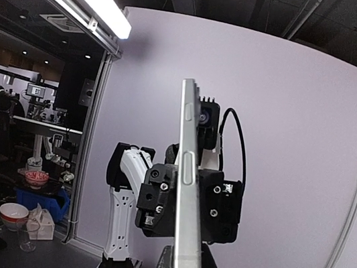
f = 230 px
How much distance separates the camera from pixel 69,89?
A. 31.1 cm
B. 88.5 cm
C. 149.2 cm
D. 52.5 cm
B. 88.5 cm

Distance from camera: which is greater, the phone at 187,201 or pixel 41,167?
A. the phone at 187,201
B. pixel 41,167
B. pixel 41,167

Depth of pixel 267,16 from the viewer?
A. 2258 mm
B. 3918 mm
A. 2258 mm

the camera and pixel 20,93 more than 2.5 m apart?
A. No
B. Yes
B. Yes

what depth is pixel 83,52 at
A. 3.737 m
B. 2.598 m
A. 3.737 m

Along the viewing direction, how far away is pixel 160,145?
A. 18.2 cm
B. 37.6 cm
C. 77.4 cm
C. 77.4 cm

